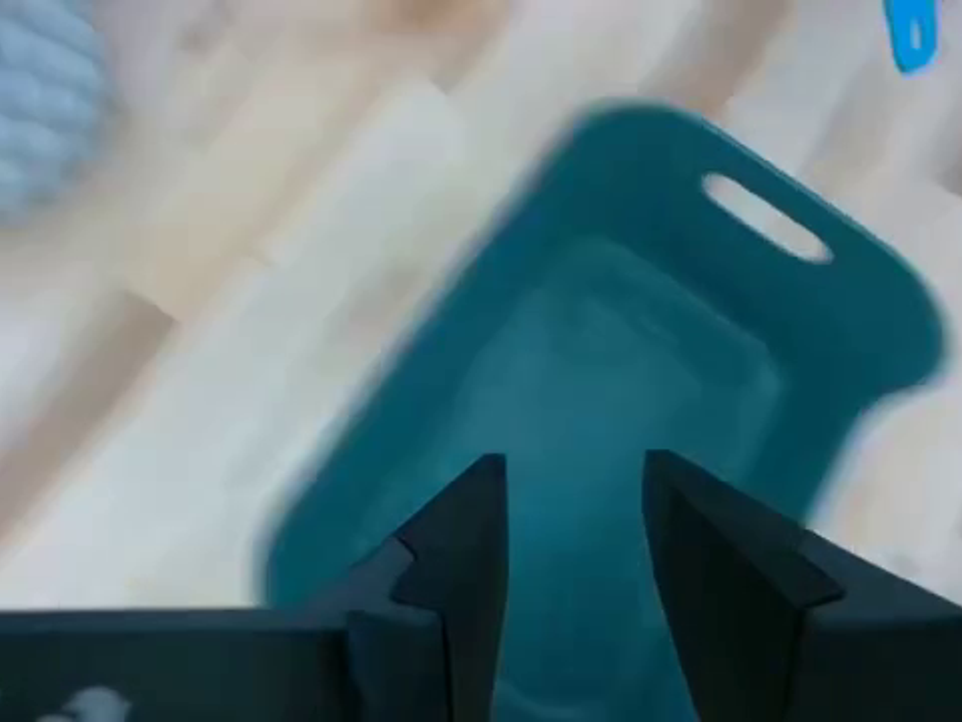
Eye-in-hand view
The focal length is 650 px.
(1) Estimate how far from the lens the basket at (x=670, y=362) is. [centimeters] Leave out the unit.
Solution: 28.2
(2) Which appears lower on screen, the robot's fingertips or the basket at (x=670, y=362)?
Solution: the robot's fingertips
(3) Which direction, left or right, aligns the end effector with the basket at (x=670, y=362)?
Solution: right
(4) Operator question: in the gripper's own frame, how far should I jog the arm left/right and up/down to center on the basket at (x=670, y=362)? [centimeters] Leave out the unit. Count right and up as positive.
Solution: (5.7, -3.9)
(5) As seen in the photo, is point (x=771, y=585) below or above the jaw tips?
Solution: below
